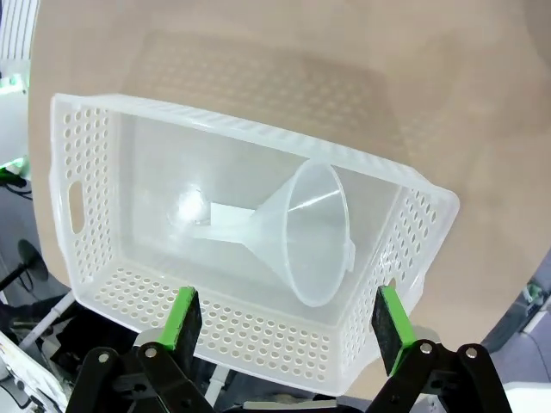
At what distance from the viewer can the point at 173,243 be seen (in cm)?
30.3

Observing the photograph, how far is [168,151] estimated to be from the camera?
0.261 meters

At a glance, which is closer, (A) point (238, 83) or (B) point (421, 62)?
(B) point (421, 62)

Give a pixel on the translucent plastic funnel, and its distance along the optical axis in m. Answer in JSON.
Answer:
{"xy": [301, 232], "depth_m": 0.270}

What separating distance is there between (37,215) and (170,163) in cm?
24.6

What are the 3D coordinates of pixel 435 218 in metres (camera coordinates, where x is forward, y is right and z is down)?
(0.172, 0.096, 0.004)

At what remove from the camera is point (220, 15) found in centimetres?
20.3

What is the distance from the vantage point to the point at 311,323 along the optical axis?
1.029 feet

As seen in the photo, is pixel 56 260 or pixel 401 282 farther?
pixel 56 260

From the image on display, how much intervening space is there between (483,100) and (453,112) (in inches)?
1.13

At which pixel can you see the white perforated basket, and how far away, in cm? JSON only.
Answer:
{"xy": [258, 137], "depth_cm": 16.8}

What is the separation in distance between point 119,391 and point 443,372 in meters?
0.108

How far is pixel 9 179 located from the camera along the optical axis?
1.524 feet

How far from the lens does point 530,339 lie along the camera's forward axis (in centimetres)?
131.7

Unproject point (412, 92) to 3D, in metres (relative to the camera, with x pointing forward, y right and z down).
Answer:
(0.202, 0.099, -0.088)

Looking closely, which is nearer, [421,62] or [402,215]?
[421,62]

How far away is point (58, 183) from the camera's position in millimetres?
211

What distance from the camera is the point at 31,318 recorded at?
1280 mm

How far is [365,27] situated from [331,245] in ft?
0.592
